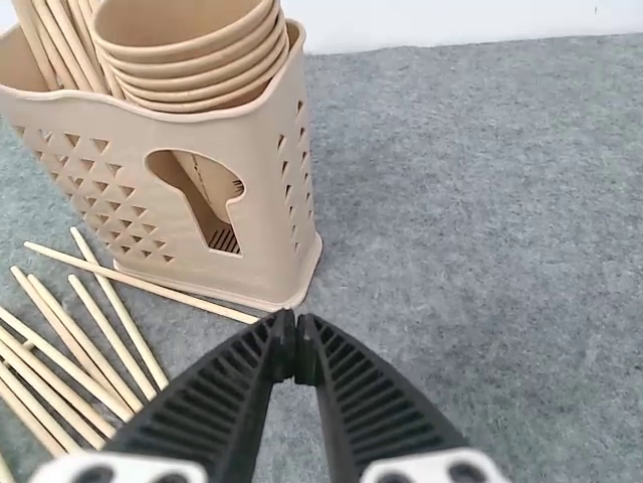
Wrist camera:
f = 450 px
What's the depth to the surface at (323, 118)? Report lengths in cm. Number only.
42.3

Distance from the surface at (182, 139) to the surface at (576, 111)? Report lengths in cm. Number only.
36.7

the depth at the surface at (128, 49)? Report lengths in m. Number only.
0.161

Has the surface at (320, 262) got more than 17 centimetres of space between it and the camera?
yes

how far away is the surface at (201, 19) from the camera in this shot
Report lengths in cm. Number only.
21.1

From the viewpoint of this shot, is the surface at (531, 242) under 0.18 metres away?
no

